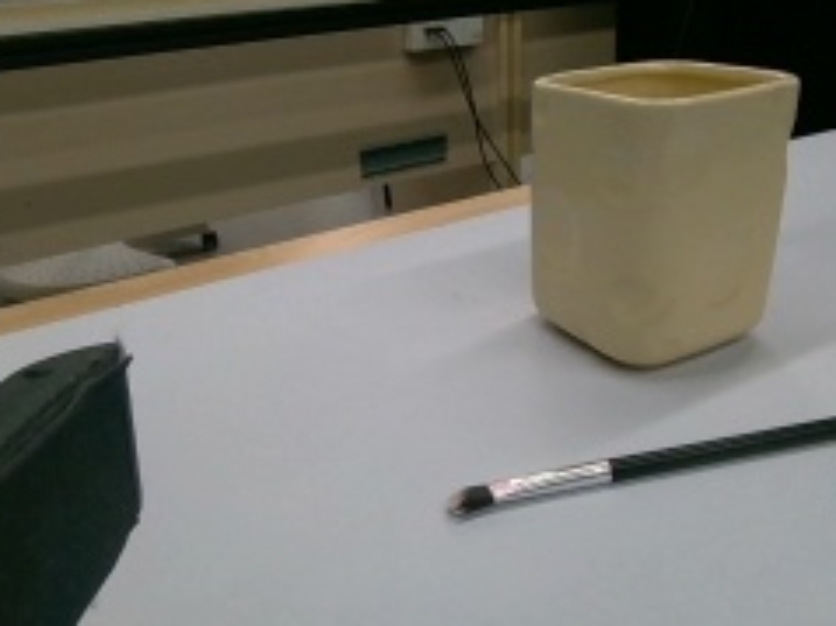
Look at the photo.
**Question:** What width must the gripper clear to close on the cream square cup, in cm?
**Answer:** 9.6 cm

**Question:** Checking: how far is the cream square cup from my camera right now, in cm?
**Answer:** 26.2 cm

